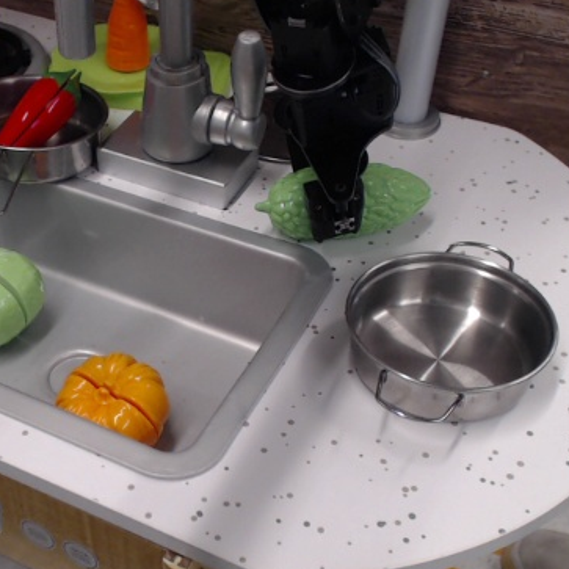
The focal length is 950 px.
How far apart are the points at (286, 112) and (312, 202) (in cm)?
6.5
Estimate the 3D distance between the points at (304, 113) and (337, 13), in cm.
5.6
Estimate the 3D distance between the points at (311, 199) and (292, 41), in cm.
8.6
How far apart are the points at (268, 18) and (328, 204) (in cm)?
10.1
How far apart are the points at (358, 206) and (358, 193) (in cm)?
1.1
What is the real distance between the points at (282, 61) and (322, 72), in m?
0.019
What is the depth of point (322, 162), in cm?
48.0
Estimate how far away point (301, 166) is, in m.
0.559
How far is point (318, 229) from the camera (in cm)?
51.2
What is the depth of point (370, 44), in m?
0.453
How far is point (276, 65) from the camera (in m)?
0.456
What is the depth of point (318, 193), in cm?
48.9
